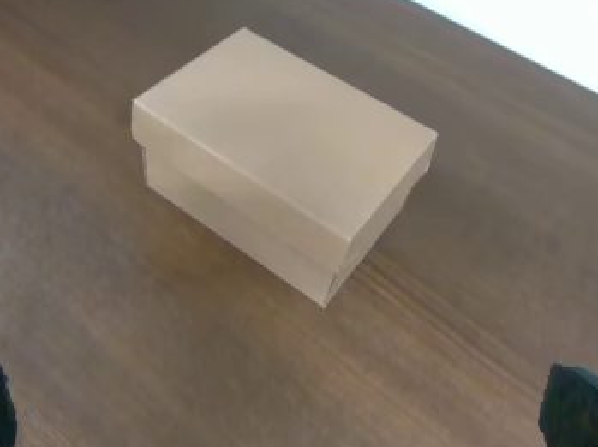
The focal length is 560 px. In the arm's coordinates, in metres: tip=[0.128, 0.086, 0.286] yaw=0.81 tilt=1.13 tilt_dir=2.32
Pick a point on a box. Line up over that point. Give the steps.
Box: at (290, 161)
Where the gripper would land: below the image
Offset right in the image ≈ 0.029 m
Offset up in the image ≈ 0.238 m
Image right, in the arm's axes = (cos(yaw), sin(yaw)) = (cos(0.81), sin(0.81)) = (0.689, 0.724)
Image up, in the arm's axes = (-sin(yaw), cos(yaw)) = (-0.724, 0.689)
Move = offset right * image right + offset up * image up = 0.029 * (0.689, 0.724) + 0.238 * (-0.724, 0.689) = (-0.152, 0.185) m
Target = tip + move = (0.128, 0.086) + (-0.152, 0.185) = (-0.024, 0.271) m
Distance to move = sqrt((-0.152)^2 + 0.185^2) = 0.239 m
Lined up to begin with (within 0.02 m)? 0.239 >= 0.02, so no
